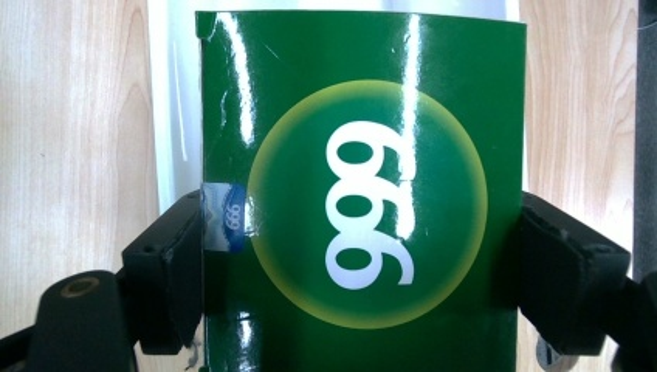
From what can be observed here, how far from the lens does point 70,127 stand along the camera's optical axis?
253 mm

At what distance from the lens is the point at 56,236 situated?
9.90 inches

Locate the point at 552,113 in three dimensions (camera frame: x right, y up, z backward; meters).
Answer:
(0.217, 0.069, -0.323)

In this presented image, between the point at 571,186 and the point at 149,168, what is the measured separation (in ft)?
1.25

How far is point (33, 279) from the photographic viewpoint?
249 millimetres

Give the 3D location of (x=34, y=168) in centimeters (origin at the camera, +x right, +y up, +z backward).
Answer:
(-21.8, 1.3, -24.9)

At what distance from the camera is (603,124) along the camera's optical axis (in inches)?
13.08

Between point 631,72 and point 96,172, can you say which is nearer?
point 96,172

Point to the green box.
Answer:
(360, 192)

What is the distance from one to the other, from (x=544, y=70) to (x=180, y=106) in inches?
13.14

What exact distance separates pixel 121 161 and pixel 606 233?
0.45 m

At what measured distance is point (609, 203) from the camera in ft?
1.09

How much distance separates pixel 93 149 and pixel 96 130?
1.4cm

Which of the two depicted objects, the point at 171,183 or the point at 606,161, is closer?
the point at 171,183

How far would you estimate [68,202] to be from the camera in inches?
9.95

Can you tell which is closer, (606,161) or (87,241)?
(87,241)

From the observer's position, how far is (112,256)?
0.845 ft

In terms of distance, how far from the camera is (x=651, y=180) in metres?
1.05
